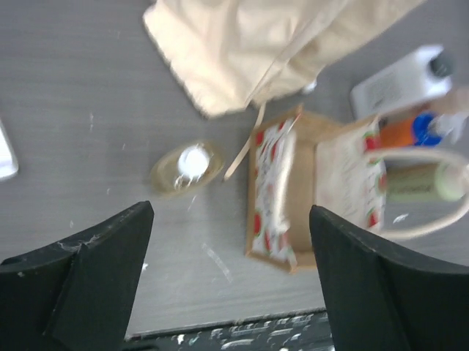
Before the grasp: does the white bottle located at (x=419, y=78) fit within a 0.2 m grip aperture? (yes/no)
yes
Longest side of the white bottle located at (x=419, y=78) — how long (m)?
Around 0.177 m long.
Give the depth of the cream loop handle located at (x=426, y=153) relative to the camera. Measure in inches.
I'd estimate 17.8 in.
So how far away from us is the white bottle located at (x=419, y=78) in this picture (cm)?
It's roughly 42.9 cm from the lens.
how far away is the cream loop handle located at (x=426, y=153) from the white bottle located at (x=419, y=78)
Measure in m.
About 0.117 m.
